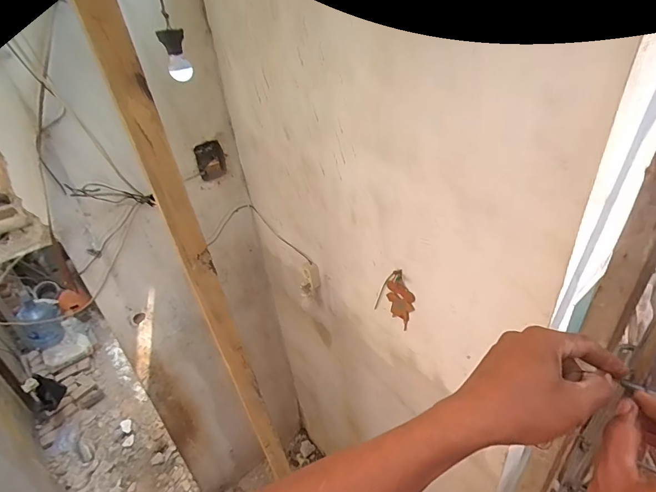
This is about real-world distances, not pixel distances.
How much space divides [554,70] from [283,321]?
75.16 inches

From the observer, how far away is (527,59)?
0.606 meters

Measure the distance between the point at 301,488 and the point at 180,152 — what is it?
55.97 inches

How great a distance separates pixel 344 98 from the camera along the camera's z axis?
0.990 metres

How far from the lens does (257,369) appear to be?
215.8cm

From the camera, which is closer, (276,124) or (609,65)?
(609,65)

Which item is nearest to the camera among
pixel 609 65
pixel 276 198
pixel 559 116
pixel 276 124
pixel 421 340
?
pixel 609 65

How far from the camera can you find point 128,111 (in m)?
0.674

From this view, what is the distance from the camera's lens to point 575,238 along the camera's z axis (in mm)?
676

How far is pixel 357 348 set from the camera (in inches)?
61.63

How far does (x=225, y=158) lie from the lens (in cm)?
164.8

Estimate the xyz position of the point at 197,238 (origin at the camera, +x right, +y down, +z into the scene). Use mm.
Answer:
(-289, -17, 840)

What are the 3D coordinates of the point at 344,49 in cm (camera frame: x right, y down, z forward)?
(4.0, -48.5, 93.5)

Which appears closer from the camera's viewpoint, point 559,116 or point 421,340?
point 559,116

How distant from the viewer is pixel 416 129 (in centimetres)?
83.2

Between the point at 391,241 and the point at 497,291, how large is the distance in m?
0.309

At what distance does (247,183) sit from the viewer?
5.627 feet

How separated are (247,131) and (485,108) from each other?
3.374 feet

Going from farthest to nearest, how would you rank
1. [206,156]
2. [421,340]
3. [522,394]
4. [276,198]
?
[206,156]
[276,198]
[421,340]
[522,394]

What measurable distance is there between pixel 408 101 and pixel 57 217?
1.253 m

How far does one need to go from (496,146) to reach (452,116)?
0.352ft

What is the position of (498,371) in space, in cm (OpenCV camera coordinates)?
(13.7, 10.1, 30.6)
